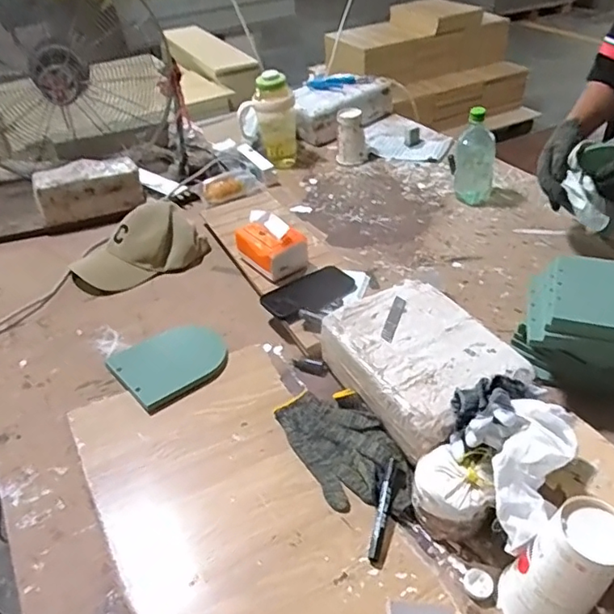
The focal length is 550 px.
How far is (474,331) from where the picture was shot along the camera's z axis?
79.8 centimetres

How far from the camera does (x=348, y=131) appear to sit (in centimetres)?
139.7

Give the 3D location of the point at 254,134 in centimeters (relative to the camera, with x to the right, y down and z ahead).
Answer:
(-14.8, -48.2, 153.5)

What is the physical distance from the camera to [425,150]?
1490mm

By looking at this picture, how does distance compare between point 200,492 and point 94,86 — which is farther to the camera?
point 94,86

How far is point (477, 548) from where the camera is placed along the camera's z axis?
658 mm

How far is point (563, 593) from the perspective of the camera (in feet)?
1.67

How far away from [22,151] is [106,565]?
1736mm

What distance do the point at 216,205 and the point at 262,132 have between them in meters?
0.28

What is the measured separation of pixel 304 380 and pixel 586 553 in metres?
0.48

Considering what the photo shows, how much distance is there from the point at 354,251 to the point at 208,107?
1426 millimetres

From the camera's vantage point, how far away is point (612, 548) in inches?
18.88

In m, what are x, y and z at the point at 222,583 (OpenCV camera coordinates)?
(-0.095, 0.312, 0.620)

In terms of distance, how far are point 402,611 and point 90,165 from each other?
1127 millimetres

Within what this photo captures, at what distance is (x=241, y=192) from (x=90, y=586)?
0.97 meters

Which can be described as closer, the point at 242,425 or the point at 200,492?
the point at 200,492

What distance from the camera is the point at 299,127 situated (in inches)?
62.33

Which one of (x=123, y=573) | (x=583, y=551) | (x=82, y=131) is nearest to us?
(x=583, y=551)

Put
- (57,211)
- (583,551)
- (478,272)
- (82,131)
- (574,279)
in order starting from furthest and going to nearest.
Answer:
(82,131) > (57,211) > (478,272) > (574,279) > (583,551)

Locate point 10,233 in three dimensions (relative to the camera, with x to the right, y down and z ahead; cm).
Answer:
(-70.9, -17.7, 131.4)

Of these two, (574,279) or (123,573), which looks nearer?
(123,573)

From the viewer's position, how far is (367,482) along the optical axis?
2.318 feet

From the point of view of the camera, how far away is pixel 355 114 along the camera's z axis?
54.73 inches
